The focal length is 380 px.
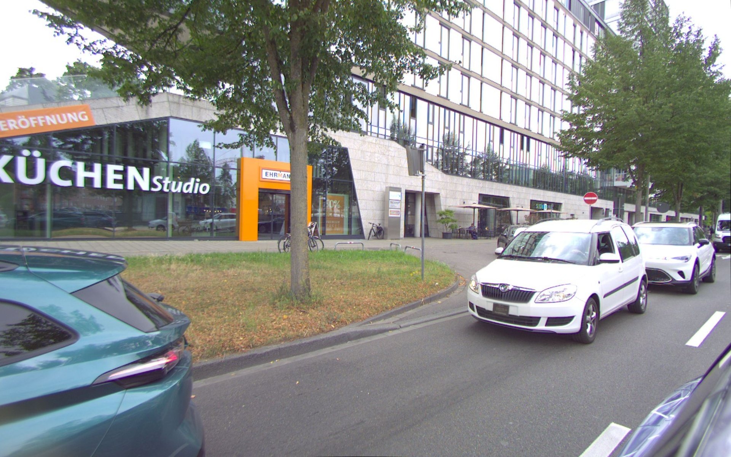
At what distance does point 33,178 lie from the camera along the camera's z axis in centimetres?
1393

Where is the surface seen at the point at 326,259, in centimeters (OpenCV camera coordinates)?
(-103, 106, 1161)

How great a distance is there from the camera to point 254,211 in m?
19.0

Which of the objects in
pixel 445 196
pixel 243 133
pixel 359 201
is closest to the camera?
pixel 243 133

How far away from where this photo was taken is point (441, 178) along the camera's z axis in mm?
29284

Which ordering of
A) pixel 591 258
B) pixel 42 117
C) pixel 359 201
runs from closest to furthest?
1. pixel 591 258
2. pixel 42 117
3. pixel 359 201

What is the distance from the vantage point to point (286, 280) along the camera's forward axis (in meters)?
6.36

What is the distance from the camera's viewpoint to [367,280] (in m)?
8.12

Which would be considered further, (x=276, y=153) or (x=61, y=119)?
(x=276, y=153)

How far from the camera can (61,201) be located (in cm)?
1454

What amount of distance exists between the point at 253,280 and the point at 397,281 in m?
3.06

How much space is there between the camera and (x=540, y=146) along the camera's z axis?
40.7 meters

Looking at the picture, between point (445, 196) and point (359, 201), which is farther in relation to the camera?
point (445, 196)

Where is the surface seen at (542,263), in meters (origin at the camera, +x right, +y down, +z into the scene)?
(2.54, 0.53, 5.27)

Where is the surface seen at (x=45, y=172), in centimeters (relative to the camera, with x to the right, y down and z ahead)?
(-1187, -186, 1423)

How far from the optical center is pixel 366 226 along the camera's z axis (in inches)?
961

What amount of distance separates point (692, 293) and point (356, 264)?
25.9 ft

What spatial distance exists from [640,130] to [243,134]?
60.1ft

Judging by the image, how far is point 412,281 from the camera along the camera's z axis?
27.7ft

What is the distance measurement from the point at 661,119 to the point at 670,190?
14286 millimetres

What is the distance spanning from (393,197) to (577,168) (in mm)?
33947

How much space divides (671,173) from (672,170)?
0.72 meters

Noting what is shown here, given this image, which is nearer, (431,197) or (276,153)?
(276,153)
